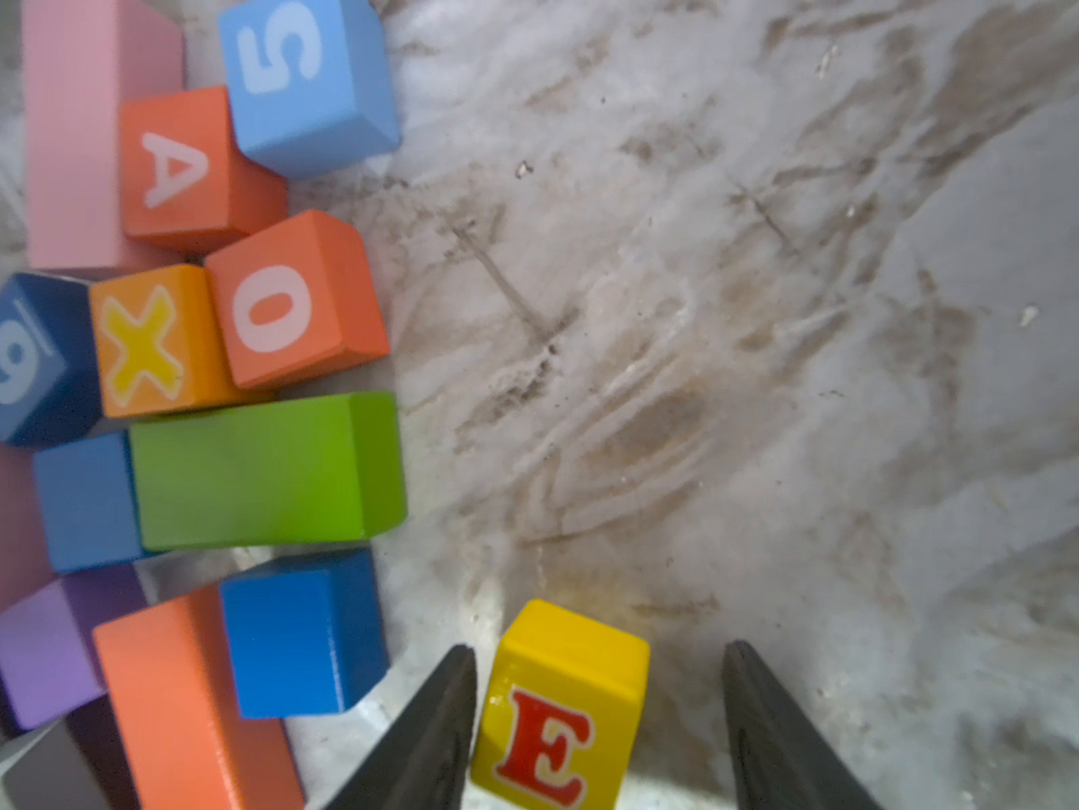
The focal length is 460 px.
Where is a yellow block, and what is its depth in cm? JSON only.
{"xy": [162, 356], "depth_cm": 9.9}
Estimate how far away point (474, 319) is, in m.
0.105
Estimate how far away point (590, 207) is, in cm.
10.0
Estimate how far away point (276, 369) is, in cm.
9.8
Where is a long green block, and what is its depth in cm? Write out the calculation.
Position in the image: (284, 470)
Edge pixels: (136, 490), (400, 461)
Size in the image = √((400 − 136)² + (490 − 461)²) = 266 px
Actual size ≈ 6.1 cm
Distance = focal length × actual size / size in the image = 460 × 6.1 / 266 = 10.5 cm
